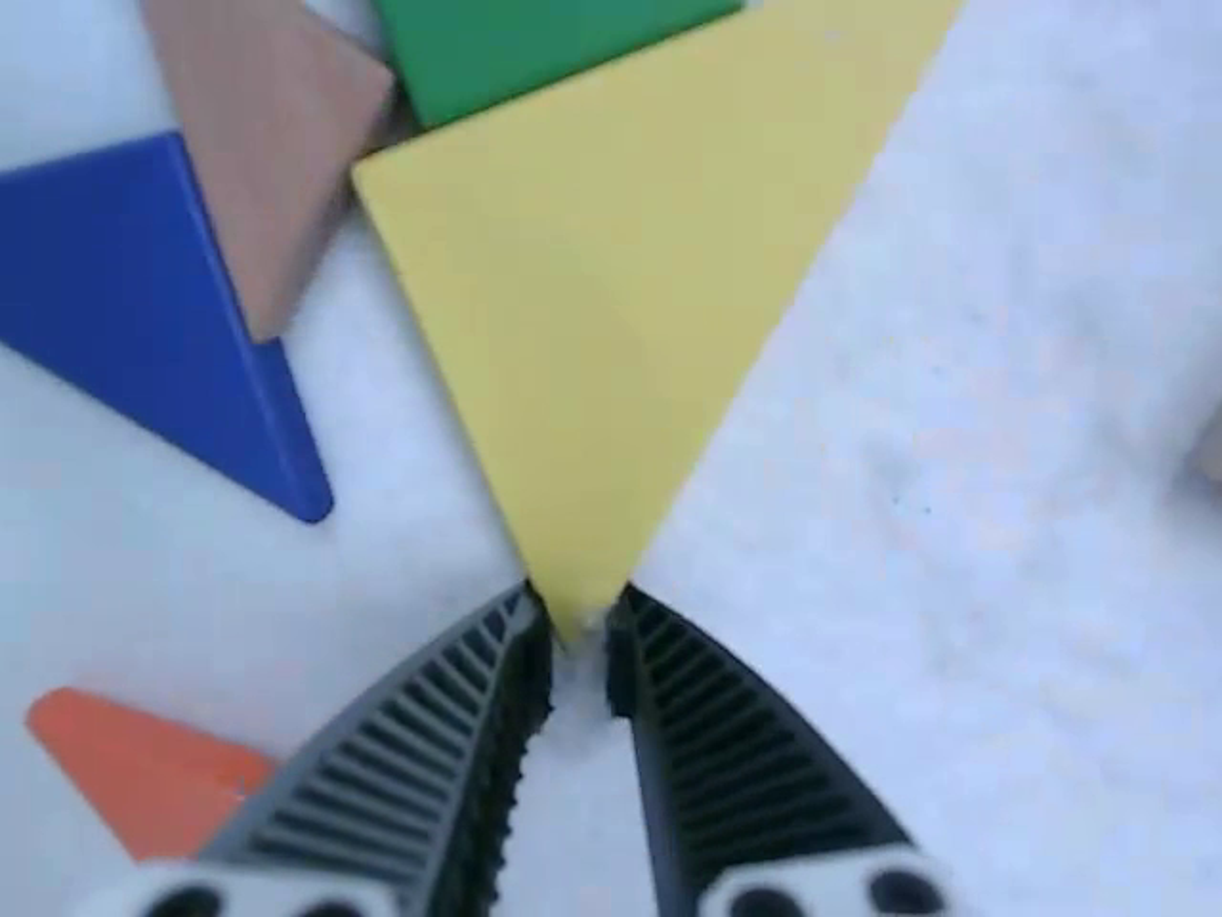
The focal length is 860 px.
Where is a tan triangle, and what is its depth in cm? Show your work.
Location: (266, 136)
Opposite edges: (196, 173), (391, 108)
Span in pixels = √((391 - 196)² + (173 - 108)²) = 206 px
Physical span ≈ 2.3 cm
Depth = focal length × physical span / span in pixels = 860 × 2.3 / 206 = 9.6 cm
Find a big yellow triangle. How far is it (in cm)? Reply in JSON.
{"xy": [631, 325], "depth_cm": 10.1}
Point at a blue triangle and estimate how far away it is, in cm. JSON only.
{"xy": [151, 287], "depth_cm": 10.2}
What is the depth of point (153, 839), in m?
0.130
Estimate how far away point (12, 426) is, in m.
0.116
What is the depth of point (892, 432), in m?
0.112
